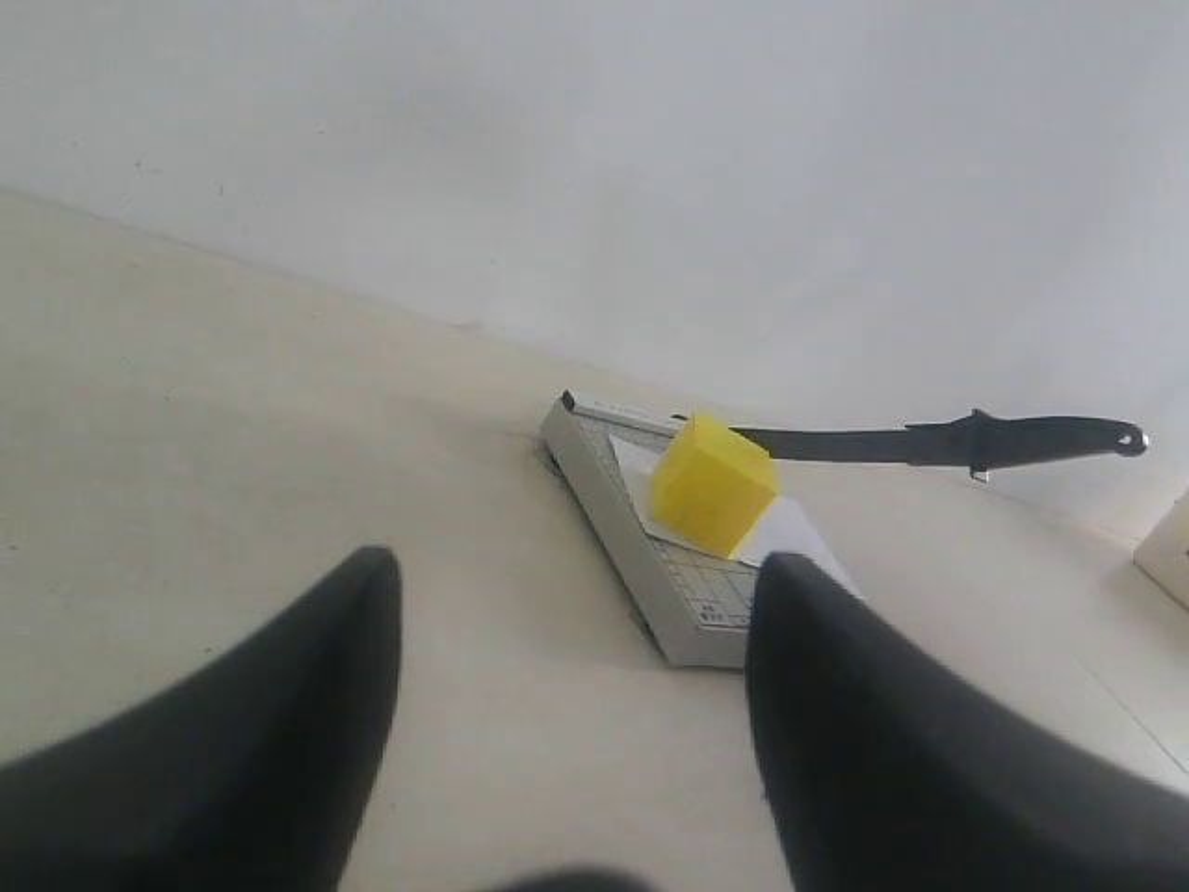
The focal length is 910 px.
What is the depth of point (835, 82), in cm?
75.1
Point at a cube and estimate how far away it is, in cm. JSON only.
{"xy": [716, 484], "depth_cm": 56.8}
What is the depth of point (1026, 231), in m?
0.91
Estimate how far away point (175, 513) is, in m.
0.45
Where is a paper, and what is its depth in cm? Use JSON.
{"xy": [783, 528], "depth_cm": 67.4}
